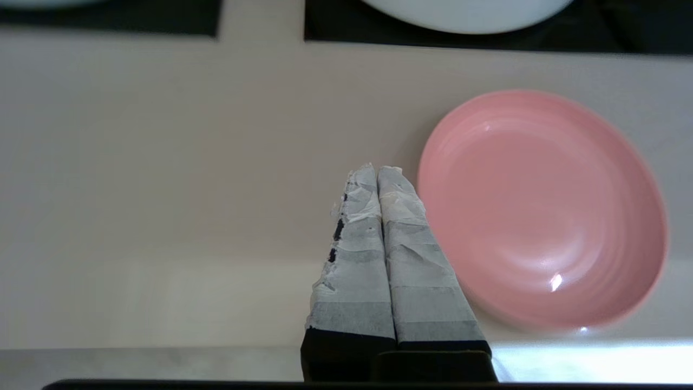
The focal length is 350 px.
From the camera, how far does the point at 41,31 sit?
0.326m

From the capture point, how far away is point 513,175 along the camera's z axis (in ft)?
0.992

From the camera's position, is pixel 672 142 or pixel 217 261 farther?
pixel 672 142

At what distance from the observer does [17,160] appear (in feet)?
0.929

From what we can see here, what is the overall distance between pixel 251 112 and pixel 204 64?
70 mm

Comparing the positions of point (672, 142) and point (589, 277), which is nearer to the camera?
point (589, 277)

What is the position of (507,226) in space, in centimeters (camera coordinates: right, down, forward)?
(13.1, 2.1, 28.6)

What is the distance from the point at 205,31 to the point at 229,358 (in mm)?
296

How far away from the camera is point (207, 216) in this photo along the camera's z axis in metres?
0.277

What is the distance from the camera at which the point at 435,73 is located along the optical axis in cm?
34.1

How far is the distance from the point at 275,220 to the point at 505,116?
221 mm

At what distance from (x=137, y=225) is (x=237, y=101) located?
0.133 m

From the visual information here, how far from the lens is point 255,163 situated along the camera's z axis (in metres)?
0.296

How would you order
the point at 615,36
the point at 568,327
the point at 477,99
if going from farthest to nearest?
the point at 615,36 > the point at 477,99 > the point at 568,327

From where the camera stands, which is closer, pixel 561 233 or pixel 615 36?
pixel 561 233

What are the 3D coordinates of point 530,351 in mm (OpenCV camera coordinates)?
(135, 112, 257)

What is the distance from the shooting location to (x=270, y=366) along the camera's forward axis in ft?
0.797

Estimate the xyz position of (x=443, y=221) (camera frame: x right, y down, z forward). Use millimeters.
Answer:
(76, 17, 276)

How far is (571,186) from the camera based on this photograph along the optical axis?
0.992 feet

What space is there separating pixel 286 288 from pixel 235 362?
0.060 metres

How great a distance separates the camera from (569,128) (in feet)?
1.022

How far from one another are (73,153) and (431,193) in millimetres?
295

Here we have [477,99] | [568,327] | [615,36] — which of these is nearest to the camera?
[568,327]
